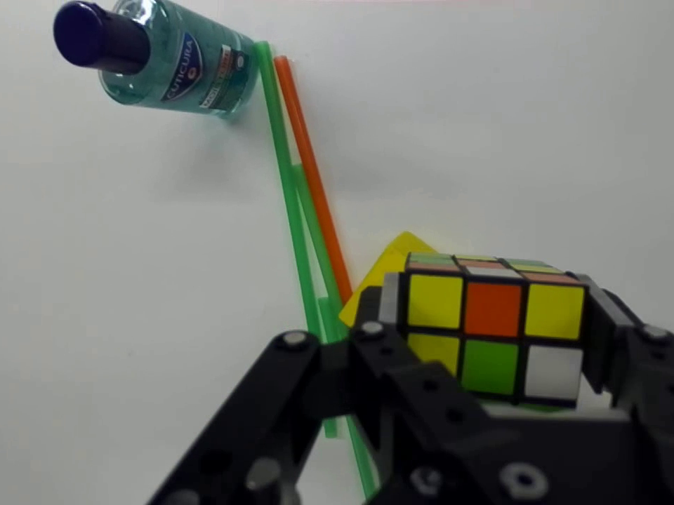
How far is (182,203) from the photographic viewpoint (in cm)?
34.4

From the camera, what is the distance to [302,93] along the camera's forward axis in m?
0.307

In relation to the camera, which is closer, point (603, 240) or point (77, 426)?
point (603, 240)

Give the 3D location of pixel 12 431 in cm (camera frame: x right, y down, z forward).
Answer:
(-25.0, 13.9, 42.3)

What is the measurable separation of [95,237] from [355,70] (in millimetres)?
211

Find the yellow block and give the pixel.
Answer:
(385, 270)

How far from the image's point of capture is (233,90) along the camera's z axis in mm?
295

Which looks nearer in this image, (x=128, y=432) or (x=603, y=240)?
(x=603, y=240)

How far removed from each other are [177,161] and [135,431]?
0.201m

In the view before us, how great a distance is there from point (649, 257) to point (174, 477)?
0.271m

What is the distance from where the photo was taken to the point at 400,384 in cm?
9.9

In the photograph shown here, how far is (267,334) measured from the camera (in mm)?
345

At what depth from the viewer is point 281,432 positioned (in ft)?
0.305

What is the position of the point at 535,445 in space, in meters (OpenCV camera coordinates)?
(0.032, 0.031, 0.080)

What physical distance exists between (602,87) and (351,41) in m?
0.139

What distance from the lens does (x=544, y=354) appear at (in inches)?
5.94

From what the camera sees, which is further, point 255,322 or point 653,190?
point 255,322

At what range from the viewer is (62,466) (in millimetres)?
417
